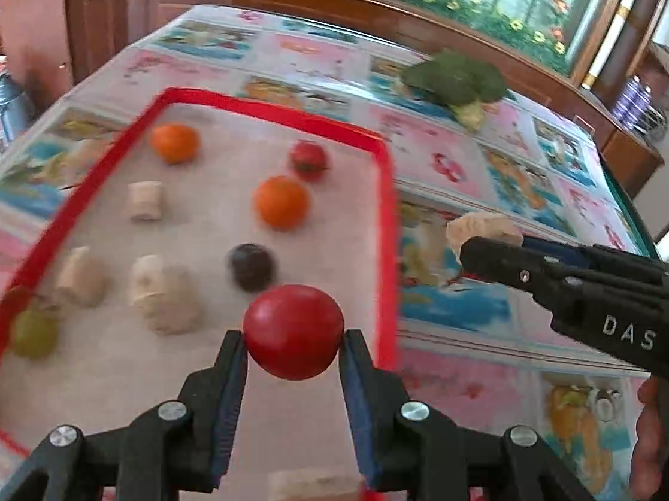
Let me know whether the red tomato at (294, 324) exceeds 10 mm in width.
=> yep
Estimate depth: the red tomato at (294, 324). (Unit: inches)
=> 4.3 in
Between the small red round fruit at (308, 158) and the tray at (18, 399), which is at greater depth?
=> the small red round fruit
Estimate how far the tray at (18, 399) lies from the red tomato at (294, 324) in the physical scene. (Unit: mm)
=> 156 mm
